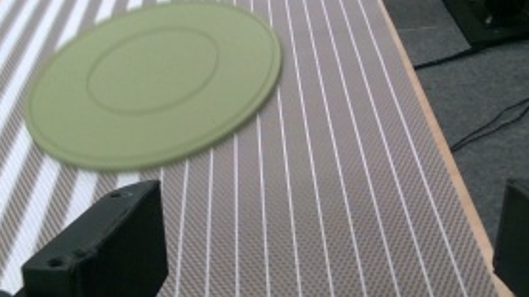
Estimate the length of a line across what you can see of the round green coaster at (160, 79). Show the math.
Real size ~ 15.5 cm
Edge pixels: (28, 121), (278, 50)
Size in the image = sqrt((278 - 28)**2 + (121 - 50)**2) = 260 px
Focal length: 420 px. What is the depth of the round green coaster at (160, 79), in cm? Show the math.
Distance from the camera = focal length * real size / size in the image = 420 * 15.5 / 260 = 25.0 cm
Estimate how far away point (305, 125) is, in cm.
22.6
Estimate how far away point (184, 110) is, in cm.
23.7
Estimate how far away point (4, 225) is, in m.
0.203
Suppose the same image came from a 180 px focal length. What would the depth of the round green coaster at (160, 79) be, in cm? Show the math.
Distance from the camera = focal length * real size / size in the image = 180 * 15.5 / 260 = 10.7 cm
